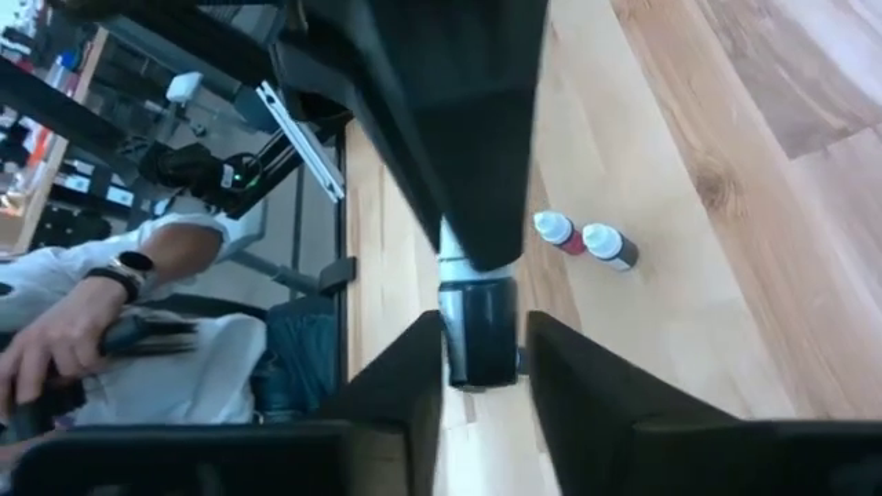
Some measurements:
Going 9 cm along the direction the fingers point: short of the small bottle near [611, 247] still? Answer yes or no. Yes
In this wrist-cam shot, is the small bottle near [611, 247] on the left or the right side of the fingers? Right, that's it.
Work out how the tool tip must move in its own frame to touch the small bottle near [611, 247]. Go 8.1 cm right, 2.8 cm down and 13.4 cm forward.
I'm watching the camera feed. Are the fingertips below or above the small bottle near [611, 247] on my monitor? In the image, the fingertips are below the small bottle near [611, 247].
